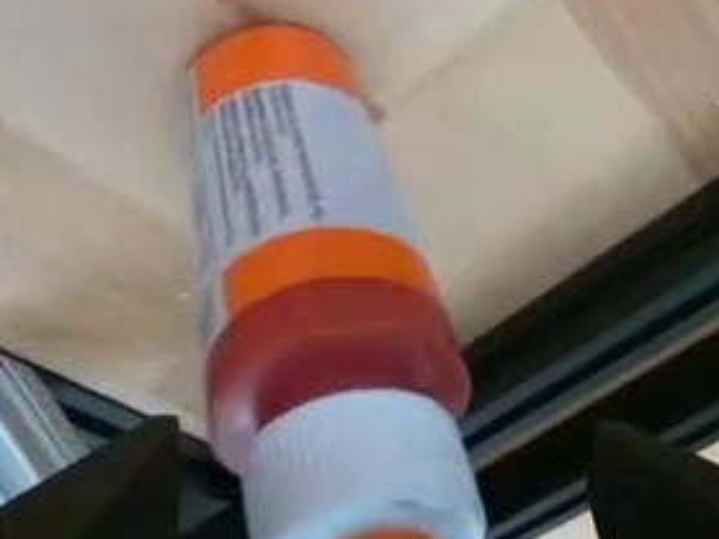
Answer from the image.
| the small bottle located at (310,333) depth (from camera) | 0.104m. |
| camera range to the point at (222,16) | 0.154m. |
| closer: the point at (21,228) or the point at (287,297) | The point at (287,297). |
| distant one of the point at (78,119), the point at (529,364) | The point at (529,364). |
